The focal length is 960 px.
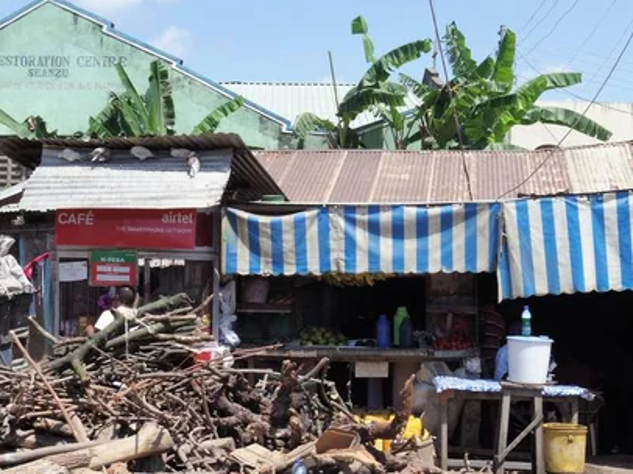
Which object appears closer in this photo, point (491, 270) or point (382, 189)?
point (491, 270)

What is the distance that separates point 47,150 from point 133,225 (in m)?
1.31

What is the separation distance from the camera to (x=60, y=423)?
28.0ft

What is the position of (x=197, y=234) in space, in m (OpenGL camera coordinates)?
(-1.36, 0.03, -10.95)

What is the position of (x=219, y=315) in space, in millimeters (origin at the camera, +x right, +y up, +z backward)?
(-1122, -906, -11051)

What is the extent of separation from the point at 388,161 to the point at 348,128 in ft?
20.0

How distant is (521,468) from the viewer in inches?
386

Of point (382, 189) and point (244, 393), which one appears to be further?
point (382, 189)

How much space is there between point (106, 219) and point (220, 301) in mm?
1636

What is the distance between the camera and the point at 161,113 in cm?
1801

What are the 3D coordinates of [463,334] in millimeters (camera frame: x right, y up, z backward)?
(1729, -1143, -11245)

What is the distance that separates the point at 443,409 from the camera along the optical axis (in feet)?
32.7

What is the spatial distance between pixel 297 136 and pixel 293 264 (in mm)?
11057

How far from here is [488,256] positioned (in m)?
10.6

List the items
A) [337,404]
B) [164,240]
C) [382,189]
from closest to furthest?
[337,404] → [164,240] → [382,189]

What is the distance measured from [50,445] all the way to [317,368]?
2.52m

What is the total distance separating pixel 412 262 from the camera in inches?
424

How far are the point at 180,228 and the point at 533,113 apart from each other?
959 centimetres

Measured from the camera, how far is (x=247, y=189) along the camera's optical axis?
13175mm

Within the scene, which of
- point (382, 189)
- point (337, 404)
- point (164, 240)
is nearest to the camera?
point (337, 404)

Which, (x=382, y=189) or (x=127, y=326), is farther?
(x=382, y=189)

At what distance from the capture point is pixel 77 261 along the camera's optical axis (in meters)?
11.3

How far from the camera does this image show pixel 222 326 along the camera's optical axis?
11114 millimetres
